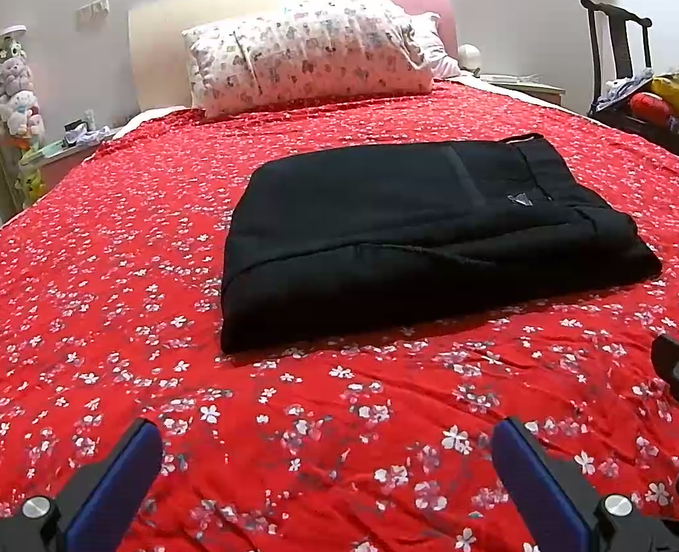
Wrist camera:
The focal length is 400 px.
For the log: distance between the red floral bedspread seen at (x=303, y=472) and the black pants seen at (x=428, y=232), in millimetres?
157 mm
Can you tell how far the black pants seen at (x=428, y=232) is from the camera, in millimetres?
236 mm
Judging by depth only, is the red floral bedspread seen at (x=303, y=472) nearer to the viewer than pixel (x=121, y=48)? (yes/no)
Yes
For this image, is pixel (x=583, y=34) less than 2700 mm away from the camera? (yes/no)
Yes
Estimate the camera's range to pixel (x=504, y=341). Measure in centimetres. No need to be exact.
19 cm
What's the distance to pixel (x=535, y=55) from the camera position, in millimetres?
1765 mm
